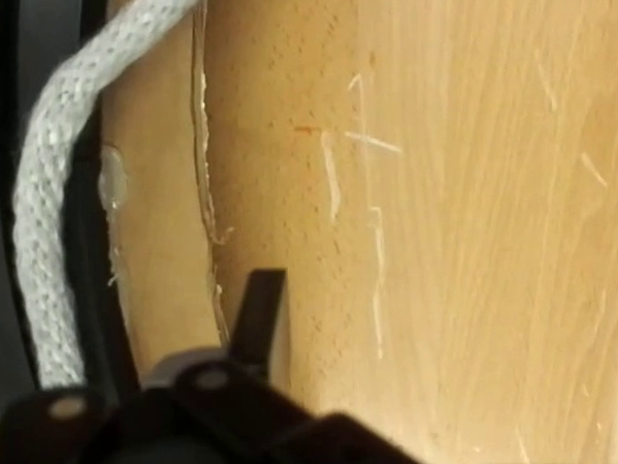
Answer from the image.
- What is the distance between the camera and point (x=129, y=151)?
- 33 cm
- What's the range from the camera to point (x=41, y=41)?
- 31 cm
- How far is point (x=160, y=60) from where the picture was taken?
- 32 cm
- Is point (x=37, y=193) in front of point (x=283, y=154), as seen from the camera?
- yes
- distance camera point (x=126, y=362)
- 34 cm
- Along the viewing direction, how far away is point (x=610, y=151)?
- 33 cm
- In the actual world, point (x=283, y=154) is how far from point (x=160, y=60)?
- 8 cm
